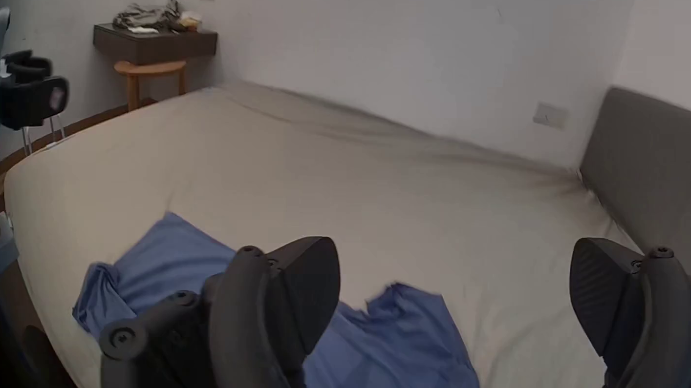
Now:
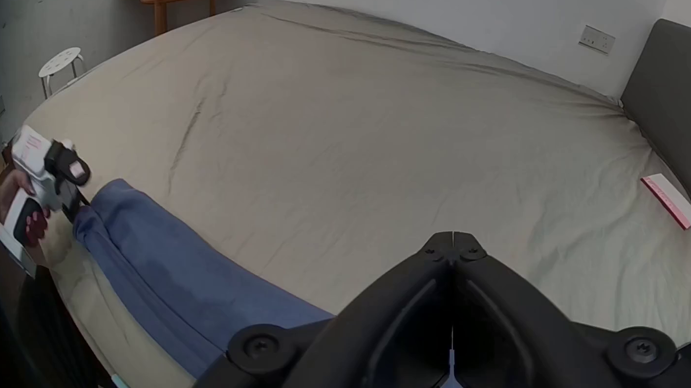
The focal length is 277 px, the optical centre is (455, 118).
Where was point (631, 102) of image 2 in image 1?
[589, 172]
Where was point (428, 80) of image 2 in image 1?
[383, 177]
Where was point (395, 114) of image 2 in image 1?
[349, 218]
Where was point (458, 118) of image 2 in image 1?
[409, 217]
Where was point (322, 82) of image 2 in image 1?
[281, 184]
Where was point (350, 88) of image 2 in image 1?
[308, 190]
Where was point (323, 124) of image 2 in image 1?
[282, 230]
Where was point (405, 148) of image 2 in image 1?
[358, 253]
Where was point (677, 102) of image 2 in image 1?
[632, 170]
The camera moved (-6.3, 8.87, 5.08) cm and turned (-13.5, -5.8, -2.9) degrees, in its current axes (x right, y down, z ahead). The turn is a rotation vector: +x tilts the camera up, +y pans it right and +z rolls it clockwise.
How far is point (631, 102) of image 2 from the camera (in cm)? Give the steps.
Match in image 1: (589, 172)
Lens distortion: too large to triangulate
Depth by eye: about 117.7 cm
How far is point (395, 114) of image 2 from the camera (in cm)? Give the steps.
Match in image 1: (349, 218)
Lens distortion: too large to triangulate
Depth by eye: about 63.9 cm
